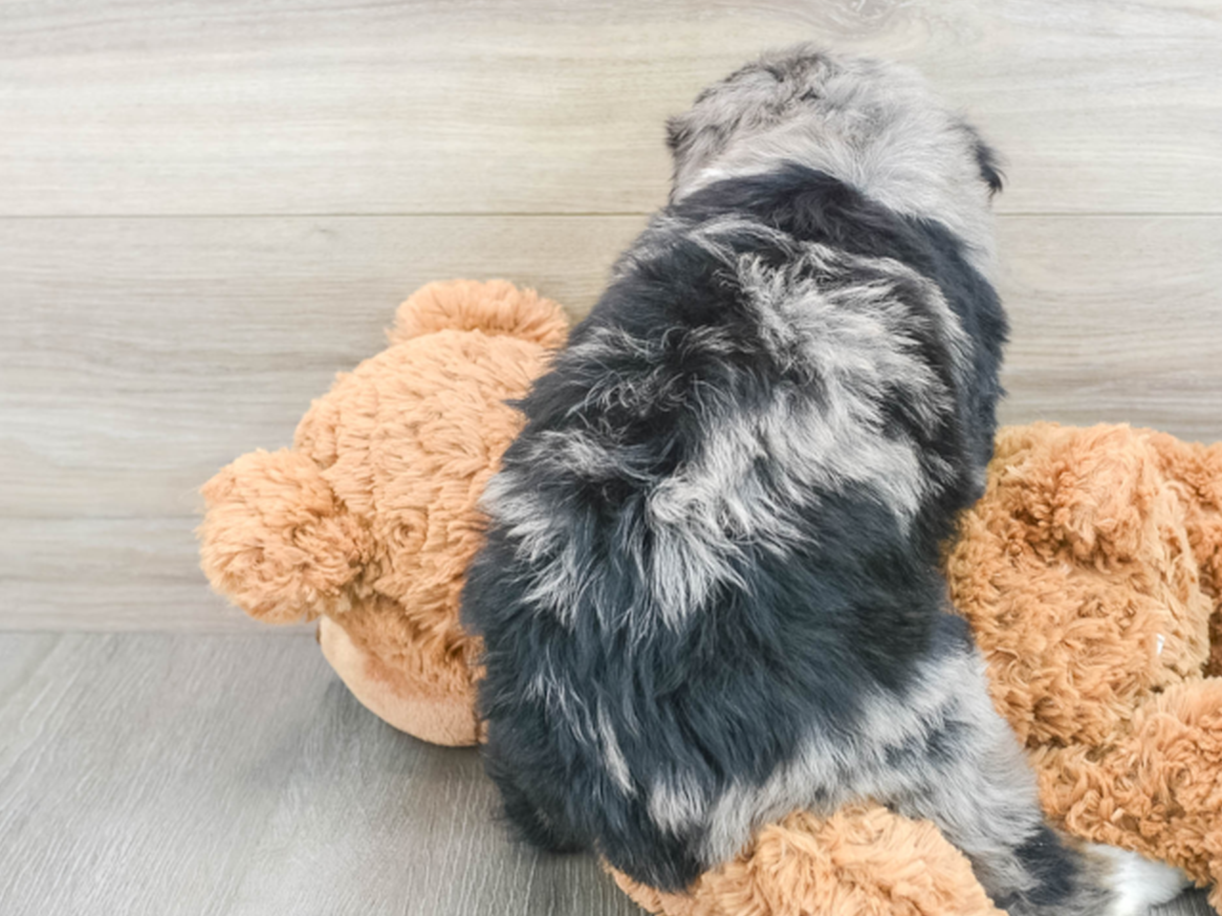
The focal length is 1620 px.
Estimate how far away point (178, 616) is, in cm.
75.7
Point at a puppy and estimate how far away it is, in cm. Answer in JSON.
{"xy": [769, 507], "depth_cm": 48.2}
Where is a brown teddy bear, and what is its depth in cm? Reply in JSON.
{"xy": [1071, 647], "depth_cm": 56.1}
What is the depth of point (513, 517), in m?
0.493
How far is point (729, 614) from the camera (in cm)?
48.2
